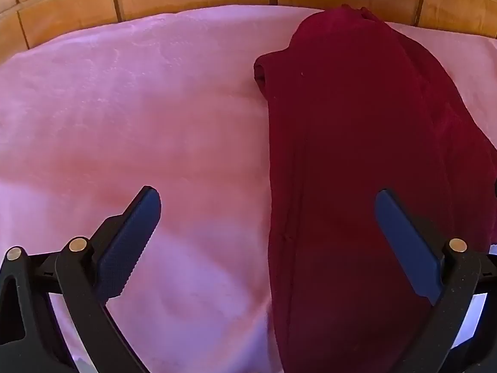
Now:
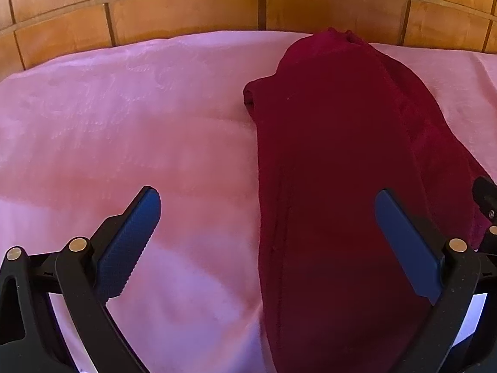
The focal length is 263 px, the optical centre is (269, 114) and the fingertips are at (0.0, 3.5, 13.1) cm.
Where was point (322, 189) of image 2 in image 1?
[335, 174]
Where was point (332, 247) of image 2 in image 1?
[343, 238]
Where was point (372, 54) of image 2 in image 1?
[388, 32]
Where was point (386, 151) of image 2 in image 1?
[402, 136]
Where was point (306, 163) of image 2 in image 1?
[318, 145]
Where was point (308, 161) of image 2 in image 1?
[321, 143]
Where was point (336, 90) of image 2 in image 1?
[350, 69]
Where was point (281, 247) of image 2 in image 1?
[293, 235]
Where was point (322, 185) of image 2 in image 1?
[335, 170]
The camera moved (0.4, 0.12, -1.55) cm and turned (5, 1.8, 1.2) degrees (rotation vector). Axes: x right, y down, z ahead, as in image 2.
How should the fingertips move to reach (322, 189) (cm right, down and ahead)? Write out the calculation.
Match in image 1: (335, 174)
Lens distortion: too large to triangulate
Depth by eye ≈ 18.7 cm
Right of the camera ≈ 3.9 cm
Down from the camera ≈ 5.6 cm
Offset = (right, down, depth) - fingertips = (3.9, 5.6, 18.7) - (0.0, 3.5, 13.1) = (3.9, 2.1, 5.6) cm
Between the fingers? no
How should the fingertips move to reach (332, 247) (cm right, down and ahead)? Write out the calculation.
Match in image 1: (343, 238)
Lens distortion: significant, but it mostly cancels in the depth
Corrected for the turn = (343, 238) rotated by (-5, -1.8, -1.2) degrees = (340, 264)
Parallax in y = 264 - 247 = 17 px
Pixels from centre = 264 - 114 = 150 px
Depth = (focal length × move down - pixels from centre × move ahead) / parallax = (263 × 0.12 - 150 × (-1.55)) / 17 = (31.56 - (-232.5)) / 17 = 264.06 / 17 = 15.5 cm
Right of the camera ≈ 4.1 cm
Down from the camera ≈ 8.8 cm
Offset = (right, down, depth) - fingertips = (4.1, 8.8, 15.5) - (0.0, 3.5, 13.1) = (4.1, 5.3, 2.4) cm
Between the fingers? no
